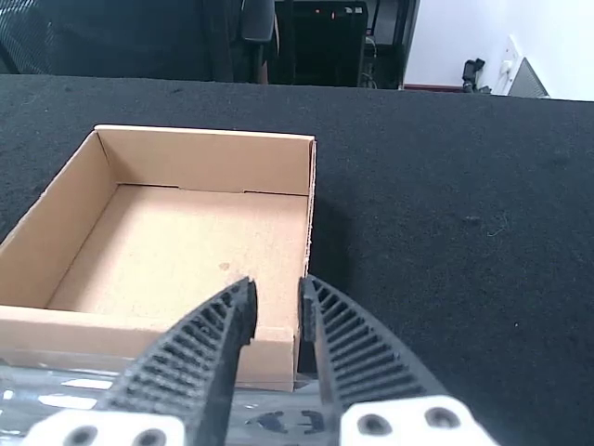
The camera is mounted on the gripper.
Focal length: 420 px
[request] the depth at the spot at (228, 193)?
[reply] Its depth is about 341 mm.
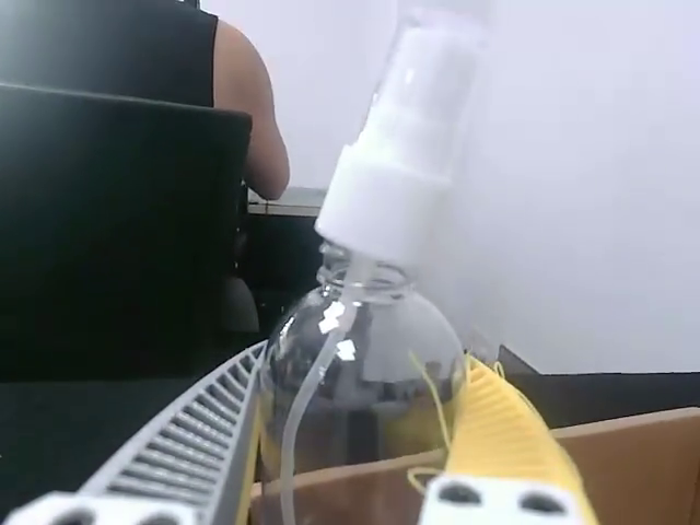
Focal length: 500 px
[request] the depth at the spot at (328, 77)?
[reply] Its depth is about 1521 mm.
